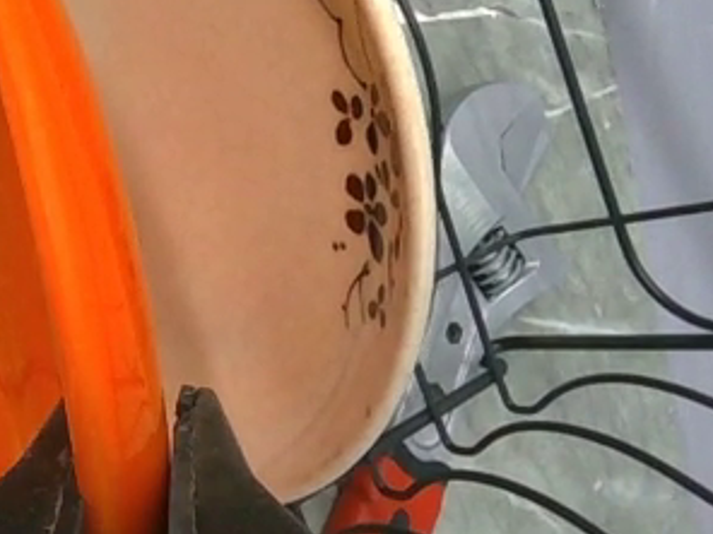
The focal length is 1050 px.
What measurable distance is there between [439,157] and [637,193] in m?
0.099

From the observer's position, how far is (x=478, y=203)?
0.333 meters

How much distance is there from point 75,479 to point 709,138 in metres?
0.319

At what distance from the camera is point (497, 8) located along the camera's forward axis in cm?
36.0

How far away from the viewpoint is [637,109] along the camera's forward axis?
39.1 centimetres

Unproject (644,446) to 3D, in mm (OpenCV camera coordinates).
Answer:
(100, 64, 393)

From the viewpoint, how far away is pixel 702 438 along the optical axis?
398mm

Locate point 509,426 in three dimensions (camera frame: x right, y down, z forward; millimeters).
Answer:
(47, 52, 349)

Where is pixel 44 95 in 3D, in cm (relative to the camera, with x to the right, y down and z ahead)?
(-3.4, -1.9, 10.8)

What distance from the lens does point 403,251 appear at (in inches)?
6.24

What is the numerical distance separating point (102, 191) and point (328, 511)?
21.8 centimetres

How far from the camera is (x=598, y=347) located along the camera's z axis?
14.40 inches

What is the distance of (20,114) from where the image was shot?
107 millimetres

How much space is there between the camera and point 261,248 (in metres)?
0.181

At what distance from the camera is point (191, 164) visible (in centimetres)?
18.4

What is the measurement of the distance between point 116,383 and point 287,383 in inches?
3.06

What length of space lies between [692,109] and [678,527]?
0.150 m
